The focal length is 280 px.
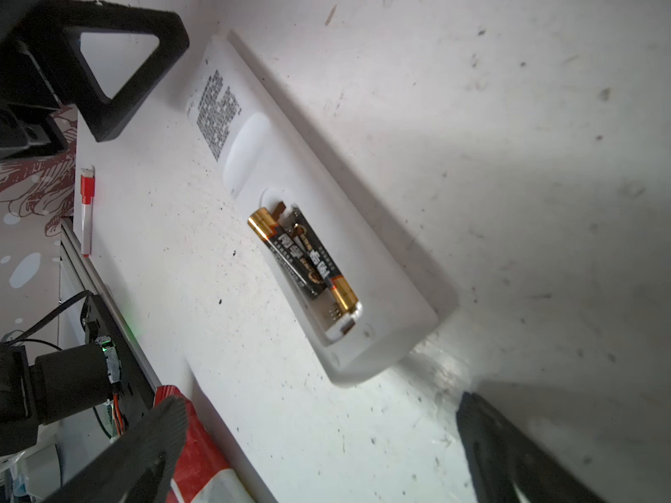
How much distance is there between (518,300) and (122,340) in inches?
14.41

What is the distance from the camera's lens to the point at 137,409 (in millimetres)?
268

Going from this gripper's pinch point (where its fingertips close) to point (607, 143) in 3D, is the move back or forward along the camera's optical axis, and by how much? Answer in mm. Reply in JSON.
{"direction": "back", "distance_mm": 19}

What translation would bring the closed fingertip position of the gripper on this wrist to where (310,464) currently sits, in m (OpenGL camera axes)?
(-0.008, -0.054, -0.053)

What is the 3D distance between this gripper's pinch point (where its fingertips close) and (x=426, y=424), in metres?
0.046

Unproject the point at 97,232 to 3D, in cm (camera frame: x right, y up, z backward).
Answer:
(-30.6, 2.2, -34.9)

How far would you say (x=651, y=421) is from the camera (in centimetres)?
7.7

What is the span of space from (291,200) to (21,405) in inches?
12.07

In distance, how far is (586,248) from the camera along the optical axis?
0.081 m

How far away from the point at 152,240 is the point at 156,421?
0.692 ft

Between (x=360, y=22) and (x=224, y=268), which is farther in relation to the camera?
(x=224, y=268)

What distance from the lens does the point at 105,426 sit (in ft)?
1.162

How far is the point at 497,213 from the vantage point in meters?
0.092

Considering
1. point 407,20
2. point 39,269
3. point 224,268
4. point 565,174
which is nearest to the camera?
point 565,174

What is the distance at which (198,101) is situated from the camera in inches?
6.25

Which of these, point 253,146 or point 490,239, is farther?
point 253,146

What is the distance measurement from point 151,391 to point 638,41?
35.8 centimetres

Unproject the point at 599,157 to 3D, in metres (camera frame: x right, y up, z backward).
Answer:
(0.069, 0.023, -0.077)

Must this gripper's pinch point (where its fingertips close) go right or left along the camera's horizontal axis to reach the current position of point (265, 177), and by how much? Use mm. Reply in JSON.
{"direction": "left", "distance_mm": 27}

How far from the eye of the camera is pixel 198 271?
0.654ft

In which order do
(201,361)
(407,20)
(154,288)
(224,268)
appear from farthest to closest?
(154,288)
(201,361)
(224,268)
(407,20)

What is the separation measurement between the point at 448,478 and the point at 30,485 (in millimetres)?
833

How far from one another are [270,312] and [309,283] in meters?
0.052

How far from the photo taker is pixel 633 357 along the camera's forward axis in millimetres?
78

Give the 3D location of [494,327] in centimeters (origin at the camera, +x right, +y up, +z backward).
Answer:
(5.2, -2.4, -9.6)

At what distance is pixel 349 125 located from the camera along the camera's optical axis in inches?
4.73

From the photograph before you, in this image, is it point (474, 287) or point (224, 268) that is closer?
point (474, 287)
